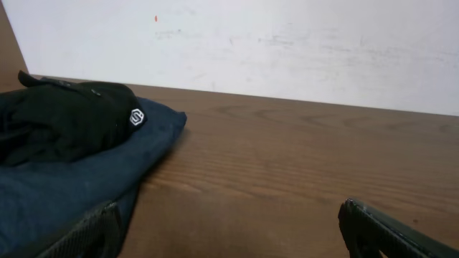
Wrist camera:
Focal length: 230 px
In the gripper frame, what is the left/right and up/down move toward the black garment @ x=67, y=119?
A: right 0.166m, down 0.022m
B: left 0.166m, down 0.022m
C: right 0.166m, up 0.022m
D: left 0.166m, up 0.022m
B: left 0.166m, down 0.022m

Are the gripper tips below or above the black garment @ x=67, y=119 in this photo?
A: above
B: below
B: below

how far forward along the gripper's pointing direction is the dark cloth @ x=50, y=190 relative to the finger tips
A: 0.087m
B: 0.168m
A: 0.087m

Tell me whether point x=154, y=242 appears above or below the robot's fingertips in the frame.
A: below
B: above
A: below

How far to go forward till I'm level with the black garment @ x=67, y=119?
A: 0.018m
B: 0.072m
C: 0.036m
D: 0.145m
D: 0.145m

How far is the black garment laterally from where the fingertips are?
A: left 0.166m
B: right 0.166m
A: left 0.166m

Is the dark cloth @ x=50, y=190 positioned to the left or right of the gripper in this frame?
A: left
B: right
A: left

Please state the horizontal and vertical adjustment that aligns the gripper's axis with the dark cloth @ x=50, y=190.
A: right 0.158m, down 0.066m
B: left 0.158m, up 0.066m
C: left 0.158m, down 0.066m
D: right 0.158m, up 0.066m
C: left 0.158m, down 0.066m

